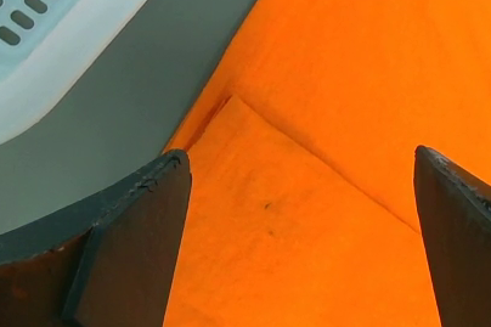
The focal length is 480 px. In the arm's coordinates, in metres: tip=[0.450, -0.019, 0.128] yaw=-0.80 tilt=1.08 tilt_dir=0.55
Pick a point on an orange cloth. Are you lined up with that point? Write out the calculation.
Orange cloth: pixel (405, 30)
Going straight down, the gripper lands at: (224, 167)
Offset right in the image ≈ 0.109 m
Offset up in the image ≈ 0.085 m
Image right, in the arm's axes = (cos(yaw), sin(yaw)) = (cos(-0.80), sin(-0.80)) = (0.697, -0.717)
Image up, in the arm's axes = (-sin(yaw), cos(yaw)) = (0.717, 0.697)
Move = offset right × image right + offset up × image up = 0.109 × (0.697, -0.717) + 0.085 × (0.717, 0.697) = (0.137, -0.019) m
Target = tip + move = (0.450, -0.019) + (0.137, -0.019) = (0.587, -0.038) m
Distance to move = √(0.137² + (-0.019)²) = 0.138 m
Lined up (within 0.02 m)? 0.138 ≥ 0.02, so no
